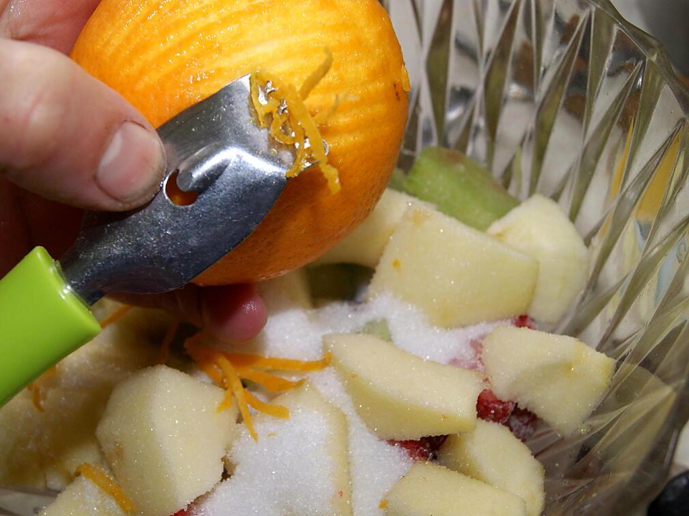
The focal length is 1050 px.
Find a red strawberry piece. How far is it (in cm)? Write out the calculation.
Pixel: (421, 447)
Endpoints: (388, 443), (443, 443)
Size in pixels = 443 − 388 = 55 px
Physical size ≈ 1.4 cm
Distance = focal length × physical size / size in pixels = 1050 × 1.4 / 55 = 26.7 cm
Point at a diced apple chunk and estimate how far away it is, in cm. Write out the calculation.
Pixel: (453, 270)
Endpoints: (384, 253), (532, 292)
Size in pixels = √((532 − 384)² + (292 − 253)²) = 153 px
Physical size ≈ 4.1 cm
Distance = focal length × physical size / size in pixels = 1050 × 4.1 / 153 = 28.1 cm
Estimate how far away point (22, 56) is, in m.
0.202
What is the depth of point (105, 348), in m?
0.285
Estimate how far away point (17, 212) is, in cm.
28.0
